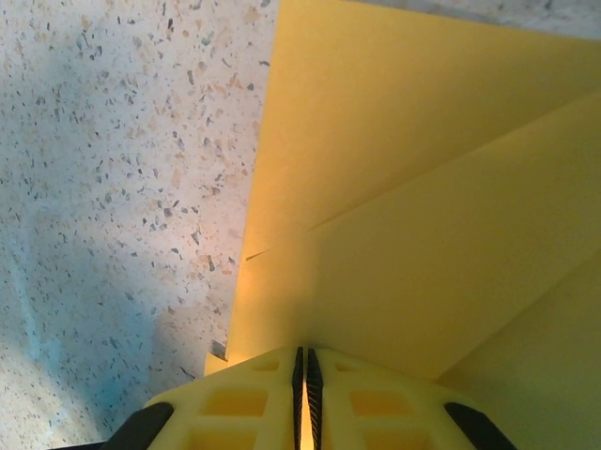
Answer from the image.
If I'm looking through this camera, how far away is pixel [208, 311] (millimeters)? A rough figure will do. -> 110 mm
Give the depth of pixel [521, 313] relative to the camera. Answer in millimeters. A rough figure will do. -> 67 mm
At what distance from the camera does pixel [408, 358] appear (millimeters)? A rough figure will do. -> 79 mm
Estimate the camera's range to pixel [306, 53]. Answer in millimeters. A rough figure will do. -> 75 mm
